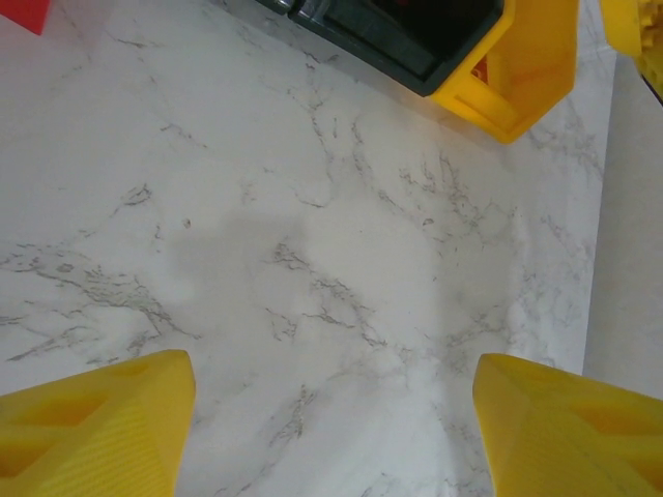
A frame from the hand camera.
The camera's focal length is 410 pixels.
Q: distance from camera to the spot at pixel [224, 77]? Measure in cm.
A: It's about 21.7 cm away.
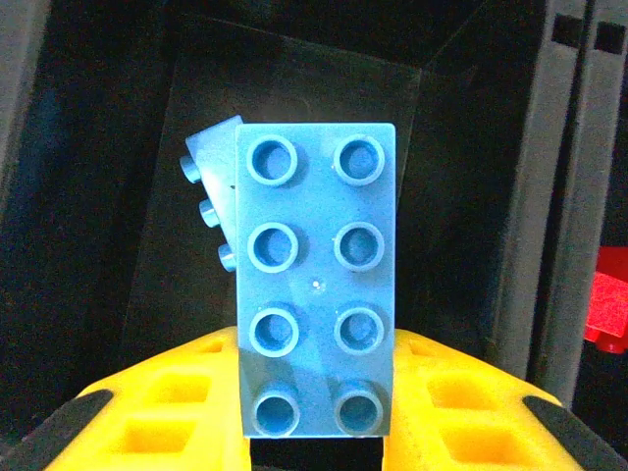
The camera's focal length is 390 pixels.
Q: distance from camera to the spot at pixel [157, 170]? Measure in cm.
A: It's about 14.6 cm away.
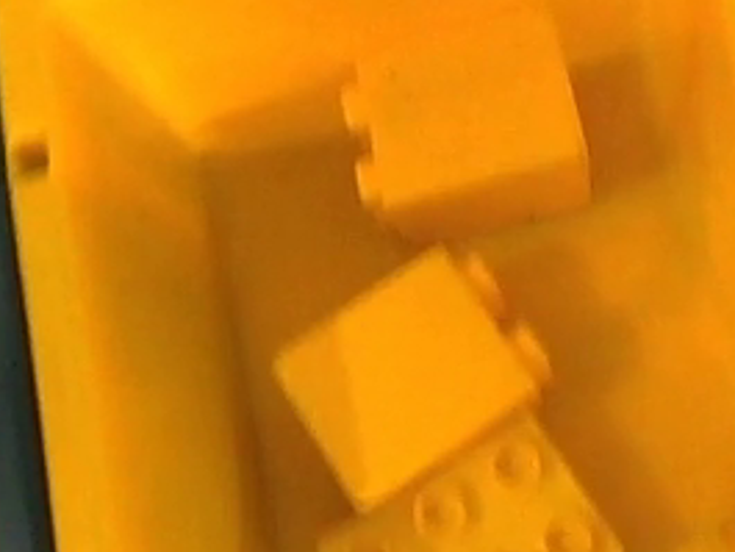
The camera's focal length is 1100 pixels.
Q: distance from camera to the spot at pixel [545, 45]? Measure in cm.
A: It's about 20.5 cm away.
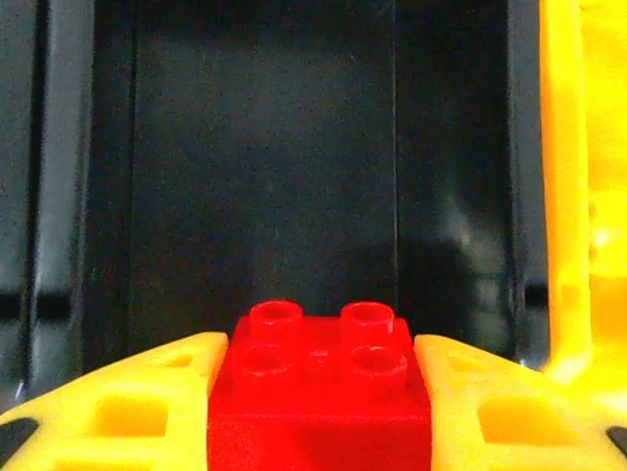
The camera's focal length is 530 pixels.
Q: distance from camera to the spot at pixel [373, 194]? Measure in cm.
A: It's about 20.2 cm away.
